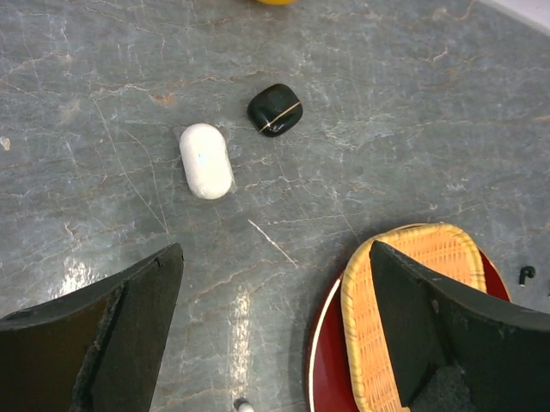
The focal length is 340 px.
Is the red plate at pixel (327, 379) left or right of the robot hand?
right
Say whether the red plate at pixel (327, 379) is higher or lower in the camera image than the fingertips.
lower
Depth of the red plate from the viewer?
330 millimeters
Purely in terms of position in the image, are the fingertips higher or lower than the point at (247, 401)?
higher
